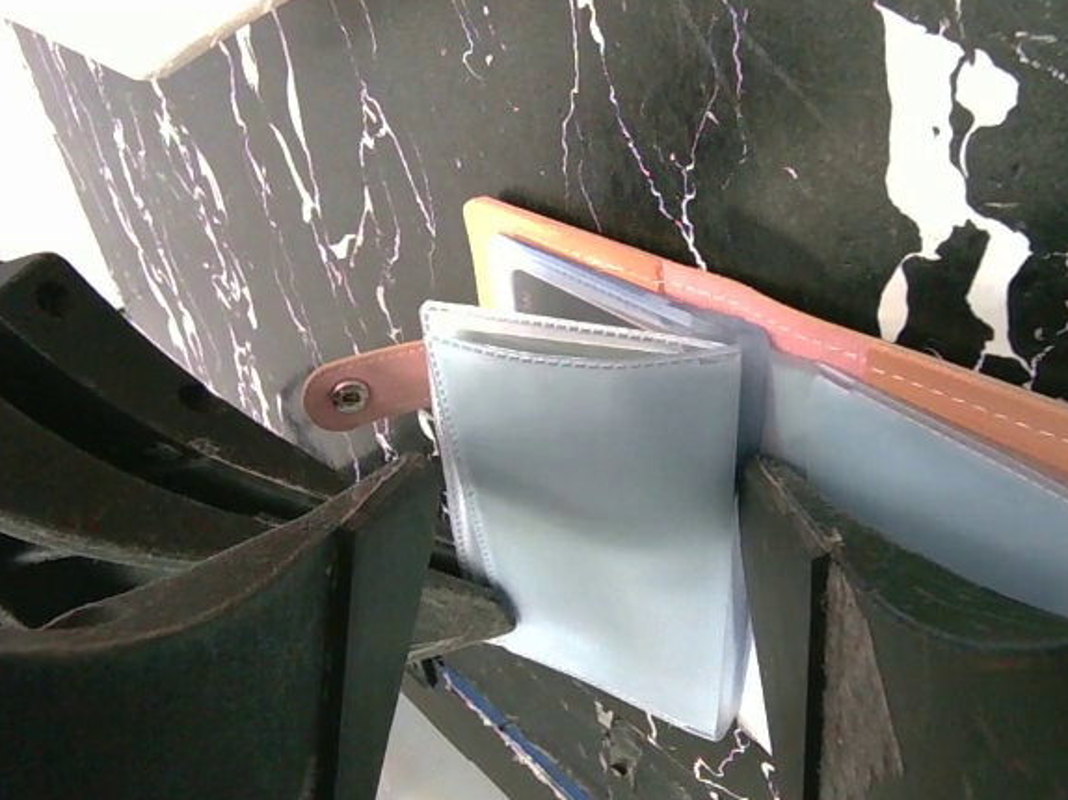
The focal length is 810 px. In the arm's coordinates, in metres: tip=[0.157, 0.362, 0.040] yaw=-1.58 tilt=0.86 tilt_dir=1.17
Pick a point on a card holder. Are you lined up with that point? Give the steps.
Card holder: at (587, 410)
Going straight down, the gripper lands at: (582, 472)
Error right in the picture ≈ 0.005 m
Error up in the picture ≈ 0.017 m
Picture right, in the arm's axes = (cos(yaw), sin(yaw)) = (cos(-1.58), sin(-1.58)) = (-0.009, -1.000)
Picture up, in the arm's axes = (-sin(yaw), cos(yaw)) = (1.000, -0.009)
Move = error right · picture right + error up · picture up = 0.005 · (-0.009, -1.000) + 0.017 · (1.000, -0.009) = (0.017, -0.005) m
New position = tip + move = (0.157, 0.362) + (0.017, -0.005) = (0.174, 0.357) m
Distance to move = √(0.017² + (-0.005)²) = 0.018 m
Lined up (within 0.02 m)? 0.018 < 0.02, so yes
